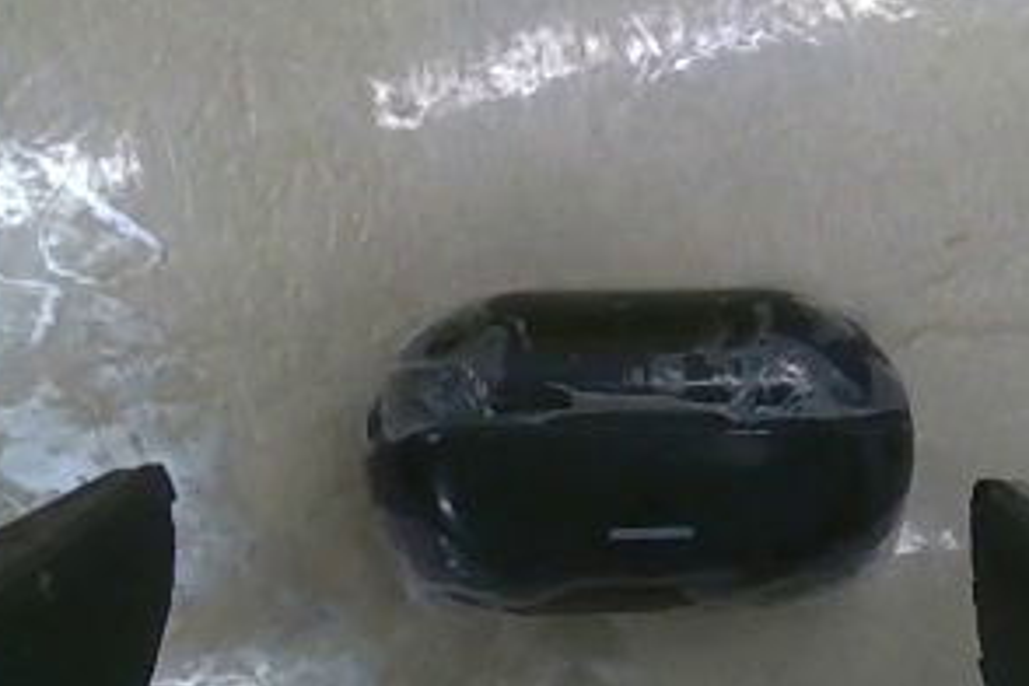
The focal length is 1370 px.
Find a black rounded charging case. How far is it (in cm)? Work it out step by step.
Pixel: (586, 453)
Opposite edges: (369, 451), (911, 451)
Size in pixels = 911 - 369 = 542 px
Real size ≈ 6.4 cm
Distance from the camera = focal length · real size / size in pixels = 1370 · 6.4 / 542 = 16.2 cm
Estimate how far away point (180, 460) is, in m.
0.178
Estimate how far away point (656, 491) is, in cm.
15.7
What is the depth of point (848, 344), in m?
0.164
